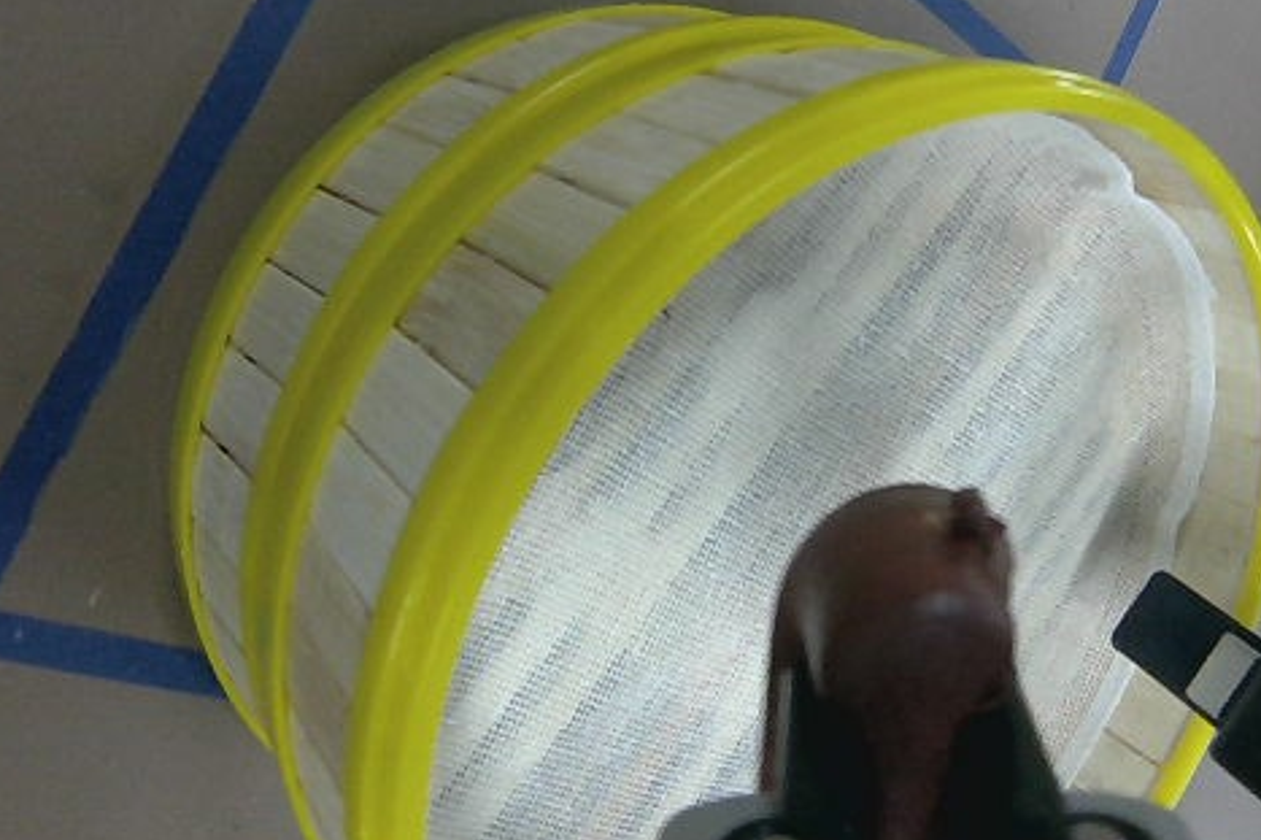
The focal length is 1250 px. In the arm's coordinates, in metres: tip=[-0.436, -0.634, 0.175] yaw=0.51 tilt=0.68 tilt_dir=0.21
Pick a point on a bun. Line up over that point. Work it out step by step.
Bun: pixel (905, 622)
Spot straight below the gripper: (587, 513)
Offset right in the image ≈ -0.009 m (measured in the arm's xy plane; from this camera angle, the point appears right of the landing spot)
Offset up in the image ≈ 0.027 m (measured in the arm's xy plane; from this camera angle, the point appears below the landing spot)
Image right, in the arm's axes = (cos(yaw), sin(yaw)) = (cos(0.51), sin(0.51)) = (0.873, 0.488)
Image up, in the arm's axes = (-sin(yaw), cos(yaw)) = (-0.488, 0.873)
Move = offset right × image right + offset up × image up = -0.009 × (0.873, 0.488) + 0.027 × (-0.488, 0.873) = (-0.021, 0.019) m
Target = tip + move = (-0.436, -0.634) + (-0.021, 0.019) = (-0.457, -0.615) m
Distance to move = √((-0.021)² + 0.019²) = 0.028 m
Lined up to begin with (within 0.02 m)? 0.028 ≥ 0.02, so no
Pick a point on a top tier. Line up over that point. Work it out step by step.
Top tier: pixel (608, 263)
Spot straight below the gripper: (587, 513)
Offset right in the image ≈ -0.009 m
Offset up in the image ≈ 0.054 m
Image right, in the arm's axes = (cos(yaw), sin(yaw)) = (cos(0.51), sin(0.51)) = (0.873, 0.488)
Image up, in the arm's axes = (-sin(yaw), cos(yaw)) = (-0.488, 0.873)
Move = offset right × image right + offset up × image up = -0.009 × (0.873, 0.488) + 0.054 × (-0.488, 0.873) = (-0.034, 0.043) m
Target = tip + move = (-0.436, -0.634) + (-0.034, 0.043) = (-0.470, -0.591) m
Distance to move = √((-0.034)² + 0.043²) = 0.055 m
Lined up to begin with (within 0.02 m)? 0.055 ≥ 0.02, so no
